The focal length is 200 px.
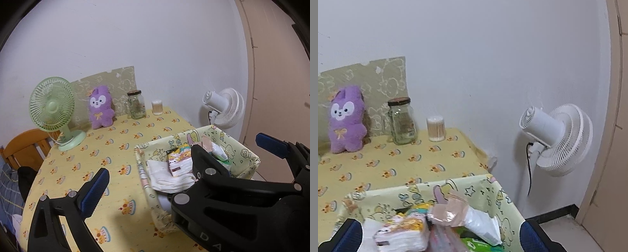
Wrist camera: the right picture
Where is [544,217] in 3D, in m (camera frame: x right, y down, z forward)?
(0.502, 0.578, 1.160)

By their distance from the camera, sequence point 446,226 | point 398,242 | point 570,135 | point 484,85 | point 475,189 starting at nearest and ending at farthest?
1. point 398,242
2. point 446,226
3. point 475,189
4. point 570,135
5. point 484,85

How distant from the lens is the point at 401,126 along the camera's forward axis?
22.88 inches

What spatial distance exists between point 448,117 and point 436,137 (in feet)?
0.463

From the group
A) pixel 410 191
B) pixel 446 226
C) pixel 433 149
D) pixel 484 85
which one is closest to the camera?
pixel 446 226

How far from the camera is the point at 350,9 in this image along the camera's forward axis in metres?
0.512

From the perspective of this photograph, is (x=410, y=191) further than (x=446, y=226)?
Yes

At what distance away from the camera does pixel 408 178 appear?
16.23 inches

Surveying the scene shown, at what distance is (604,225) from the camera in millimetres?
939

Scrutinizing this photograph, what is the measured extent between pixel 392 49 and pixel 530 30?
0.542 m

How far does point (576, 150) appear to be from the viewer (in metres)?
0.598

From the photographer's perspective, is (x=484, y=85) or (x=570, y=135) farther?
(x=484, y=85)

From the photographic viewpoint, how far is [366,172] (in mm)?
432

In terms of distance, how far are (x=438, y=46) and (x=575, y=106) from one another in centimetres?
54.7

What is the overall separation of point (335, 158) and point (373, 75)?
31.1 centimetres

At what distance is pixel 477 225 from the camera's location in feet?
0.617

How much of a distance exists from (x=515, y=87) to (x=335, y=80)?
0.687m

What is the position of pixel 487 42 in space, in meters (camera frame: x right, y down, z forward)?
(0.066, -0.321, 0.708)

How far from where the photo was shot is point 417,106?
0.699 metres

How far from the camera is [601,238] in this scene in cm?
94.4

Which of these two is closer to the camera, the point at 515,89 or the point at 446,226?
the point at 446,226

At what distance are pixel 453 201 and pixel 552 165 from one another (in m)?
0.557

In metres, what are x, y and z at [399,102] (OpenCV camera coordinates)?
(-0.215, -0.075, 0.561)
